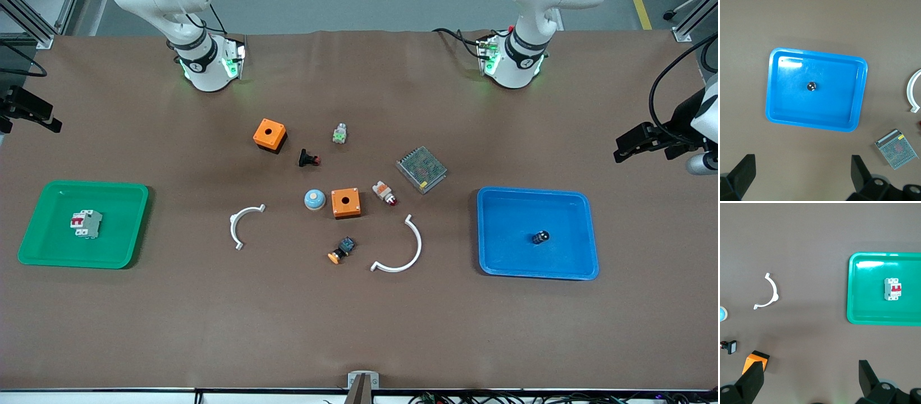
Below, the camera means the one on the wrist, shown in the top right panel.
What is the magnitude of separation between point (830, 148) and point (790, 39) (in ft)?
1.395

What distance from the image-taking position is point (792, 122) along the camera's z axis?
574mm

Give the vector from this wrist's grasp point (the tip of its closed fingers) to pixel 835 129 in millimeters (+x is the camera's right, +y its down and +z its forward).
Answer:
(71, 41, 424)

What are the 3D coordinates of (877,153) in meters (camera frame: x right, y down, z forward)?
(0.221, 0.207, 0.635)

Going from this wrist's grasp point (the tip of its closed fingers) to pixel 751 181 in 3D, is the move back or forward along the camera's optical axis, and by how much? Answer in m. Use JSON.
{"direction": "back", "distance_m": 0.027}

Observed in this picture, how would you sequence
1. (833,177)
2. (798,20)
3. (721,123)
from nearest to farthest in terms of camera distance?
(798,20) → (721,123) → (833,177)

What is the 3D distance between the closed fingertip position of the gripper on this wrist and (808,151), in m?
0.480

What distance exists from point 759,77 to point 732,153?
32.0 centimetres

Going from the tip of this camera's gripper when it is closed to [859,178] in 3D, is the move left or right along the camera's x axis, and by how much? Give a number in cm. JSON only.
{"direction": "right", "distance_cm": 4.7}

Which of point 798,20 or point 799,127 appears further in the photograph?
point 799,127

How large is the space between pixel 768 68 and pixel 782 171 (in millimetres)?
403

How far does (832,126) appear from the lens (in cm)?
58.5

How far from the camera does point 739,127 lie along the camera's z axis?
60.0cm

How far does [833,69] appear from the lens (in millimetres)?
578

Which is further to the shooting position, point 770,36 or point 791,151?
point 791,151

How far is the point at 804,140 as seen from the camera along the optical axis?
2.023 ft

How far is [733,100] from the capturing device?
0.584 meters

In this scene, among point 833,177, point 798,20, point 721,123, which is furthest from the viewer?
point 833,177

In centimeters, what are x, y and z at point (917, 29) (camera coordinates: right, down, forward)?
(33.1, -24.3, 56.6)

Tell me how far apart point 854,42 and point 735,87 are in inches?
17.90

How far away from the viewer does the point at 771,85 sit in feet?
1.830

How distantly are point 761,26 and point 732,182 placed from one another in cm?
55.7

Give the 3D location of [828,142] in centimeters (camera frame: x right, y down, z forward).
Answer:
(2.9, 16.1, 62.1)

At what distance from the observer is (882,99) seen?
1.974ft

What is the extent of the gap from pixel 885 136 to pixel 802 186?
383 mm

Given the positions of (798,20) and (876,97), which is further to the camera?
(876,97)

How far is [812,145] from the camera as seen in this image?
0.620 metres
